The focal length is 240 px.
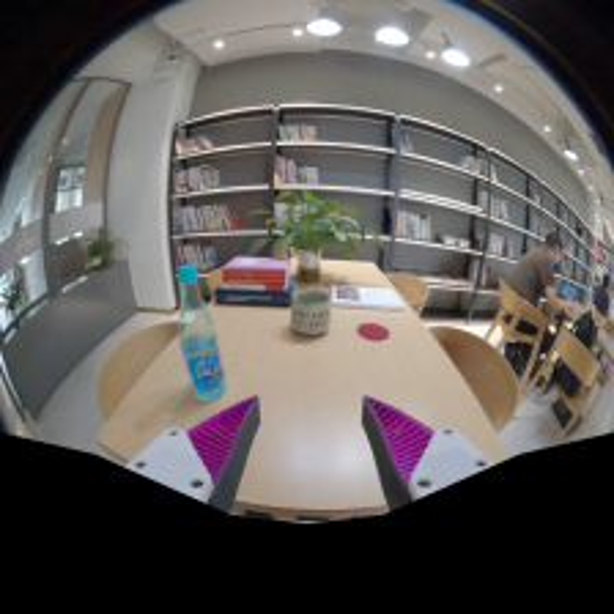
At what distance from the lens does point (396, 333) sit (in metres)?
0.615

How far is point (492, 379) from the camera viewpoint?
0.495 meters

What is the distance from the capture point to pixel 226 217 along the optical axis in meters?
2.107

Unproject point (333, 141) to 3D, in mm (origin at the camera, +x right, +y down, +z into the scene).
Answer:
(240, -1588, 1897)

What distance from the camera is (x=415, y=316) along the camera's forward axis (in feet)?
2.339

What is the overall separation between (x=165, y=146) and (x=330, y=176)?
1.697 metres

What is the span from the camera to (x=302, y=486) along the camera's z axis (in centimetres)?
24.0

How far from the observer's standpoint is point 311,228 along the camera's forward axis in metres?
0.786

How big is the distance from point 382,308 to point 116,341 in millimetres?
2354

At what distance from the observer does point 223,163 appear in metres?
2.003

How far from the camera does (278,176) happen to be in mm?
1883

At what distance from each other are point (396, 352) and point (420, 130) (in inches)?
95.09

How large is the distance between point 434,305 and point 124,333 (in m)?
3.395

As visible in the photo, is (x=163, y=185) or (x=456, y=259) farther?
(x=456, y=259)

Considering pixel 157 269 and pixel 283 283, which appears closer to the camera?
pixel 283 283

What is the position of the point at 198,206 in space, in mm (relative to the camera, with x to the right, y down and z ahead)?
(-1161, -1054, 2201)

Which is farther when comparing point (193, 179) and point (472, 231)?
point (472, 231)

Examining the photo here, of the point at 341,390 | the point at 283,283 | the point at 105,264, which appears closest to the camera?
the point at 341,390

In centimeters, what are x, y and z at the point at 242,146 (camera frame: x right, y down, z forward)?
(-57.0, -138.9, 168.9)

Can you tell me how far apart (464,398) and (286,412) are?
13.54 inches

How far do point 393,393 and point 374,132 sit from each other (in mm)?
2386

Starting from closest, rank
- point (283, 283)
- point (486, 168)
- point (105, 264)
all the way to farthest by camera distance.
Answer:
point (283, 283) < point (486, 168) < point (105, 264)

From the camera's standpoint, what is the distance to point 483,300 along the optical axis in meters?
2.429
